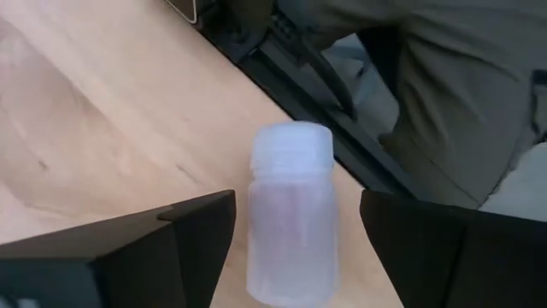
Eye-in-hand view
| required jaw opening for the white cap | 0.018 m |
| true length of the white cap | 0.028 m |
